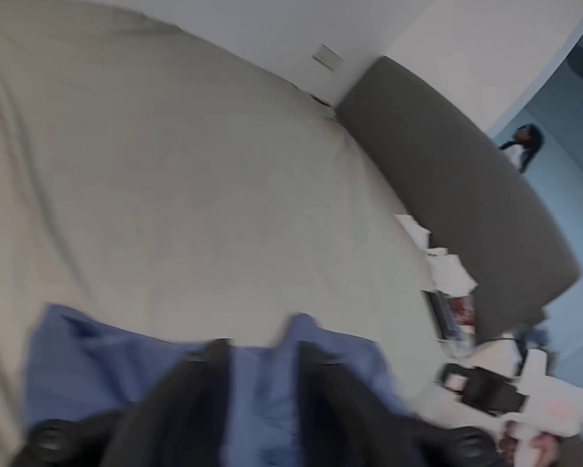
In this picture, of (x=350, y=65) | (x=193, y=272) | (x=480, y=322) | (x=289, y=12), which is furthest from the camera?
(x=350, y=65)

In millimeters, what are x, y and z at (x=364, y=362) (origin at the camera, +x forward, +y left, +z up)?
(343, -113, -193)

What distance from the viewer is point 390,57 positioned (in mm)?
1247

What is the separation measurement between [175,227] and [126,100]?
0.313 metres

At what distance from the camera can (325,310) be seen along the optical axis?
1.271 ft

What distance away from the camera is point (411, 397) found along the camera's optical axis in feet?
1.260

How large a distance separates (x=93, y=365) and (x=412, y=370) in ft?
1.733

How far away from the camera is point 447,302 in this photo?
69.7 cm

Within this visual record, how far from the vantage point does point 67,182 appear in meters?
0.229

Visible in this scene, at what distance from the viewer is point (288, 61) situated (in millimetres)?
1194

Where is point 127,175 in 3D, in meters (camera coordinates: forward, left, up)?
(0.296, 0.226, 0.080)

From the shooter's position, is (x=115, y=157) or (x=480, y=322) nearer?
(x=115, y=157)

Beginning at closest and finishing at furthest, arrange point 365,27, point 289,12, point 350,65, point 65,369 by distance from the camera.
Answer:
point 65,369
point 289,12
point 365,27
point 350,65

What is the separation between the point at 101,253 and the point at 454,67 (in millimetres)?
1535

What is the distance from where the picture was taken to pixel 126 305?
211mm

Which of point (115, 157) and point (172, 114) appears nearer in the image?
point (115, 157)

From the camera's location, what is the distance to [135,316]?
0.212 m

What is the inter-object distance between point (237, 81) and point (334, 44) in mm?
772

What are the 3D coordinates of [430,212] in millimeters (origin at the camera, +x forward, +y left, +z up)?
(985, -592, 85)

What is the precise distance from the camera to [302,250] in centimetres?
44.3

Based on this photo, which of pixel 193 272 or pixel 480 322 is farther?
pixel 480 322

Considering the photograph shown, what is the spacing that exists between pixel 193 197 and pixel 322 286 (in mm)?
252

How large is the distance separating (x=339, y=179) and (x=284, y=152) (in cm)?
21.1
